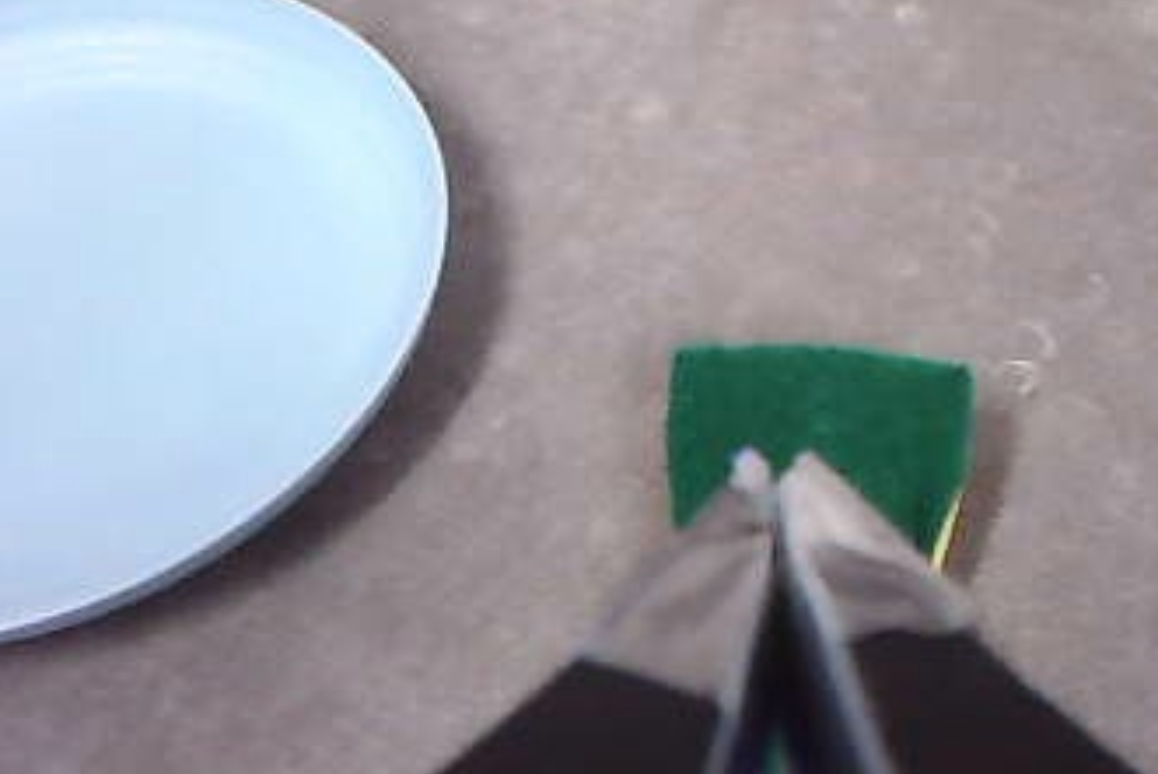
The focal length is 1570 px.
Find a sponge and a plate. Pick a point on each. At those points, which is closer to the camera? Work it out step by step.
Sponge: pixel (879, 415), depth ≈ 34.3 cm
Plate: pixel (40, 281), depth ≈ 40.1 cm
Compare the depths: 34.3 < 40.1
Answer: sponge
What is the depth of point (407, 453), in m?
0.38
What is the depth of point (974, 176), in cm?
43.4
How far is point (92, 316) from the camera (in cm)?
39.4
